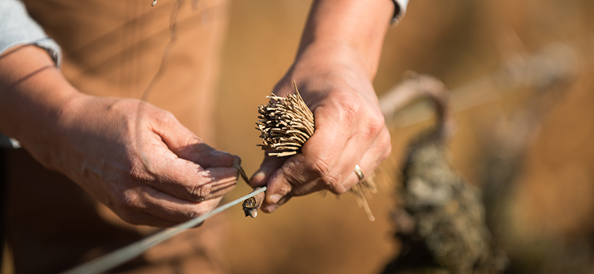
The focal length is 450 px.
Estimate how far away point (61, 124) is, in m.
0.311
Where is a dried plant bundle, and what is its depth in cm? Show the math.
Pixel: (294, 134)
Opposite edges: (260, 105), (375, 218)
Span in the image = √((375 − 260)² + (218 − 105)²) = 161 px
Real span ≈ 11.5 cm
Distance from the camera = focal length × real span ÷ span in the image = 450 × 11.5 ÷ 161 = 32.1 cm
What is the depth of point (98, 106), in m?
0.312
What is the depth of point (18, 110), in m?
0.324
